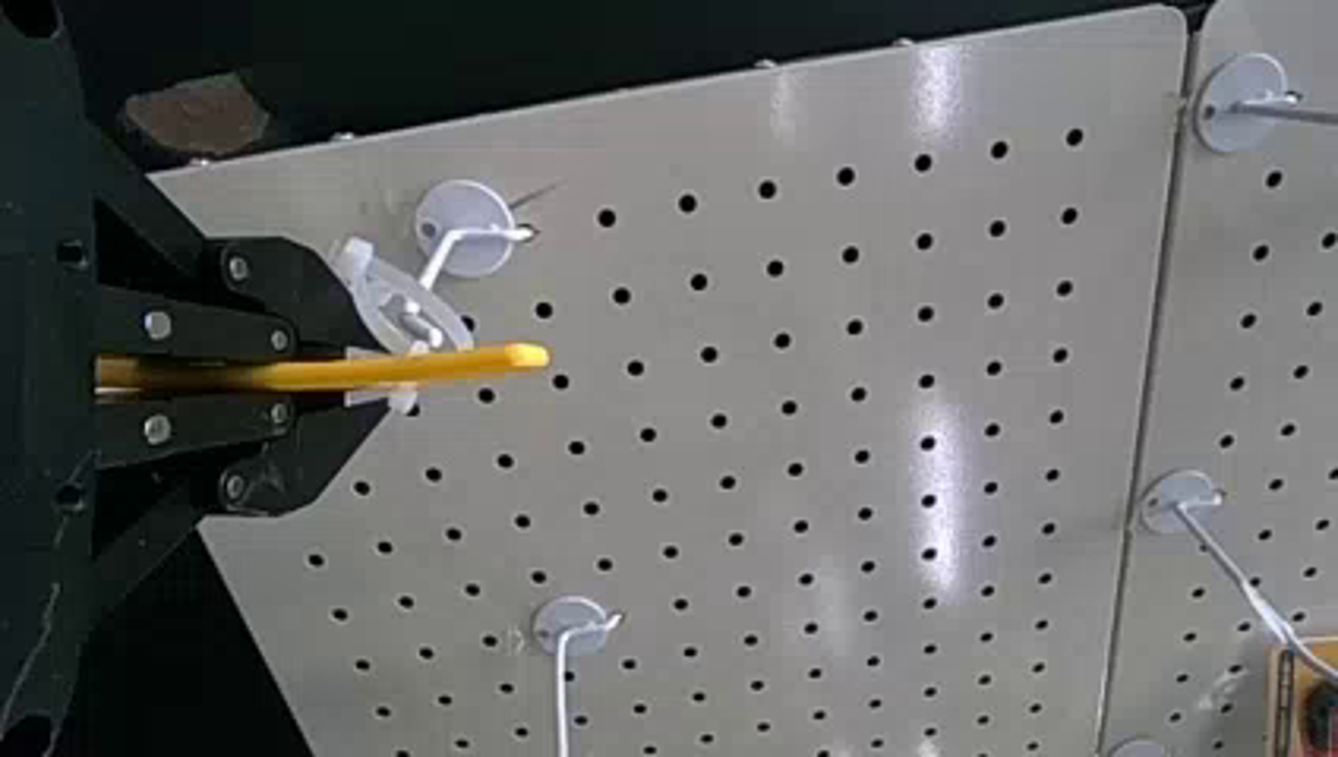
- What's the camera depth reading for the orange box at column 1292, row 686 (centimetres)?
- 36.3 centimetres
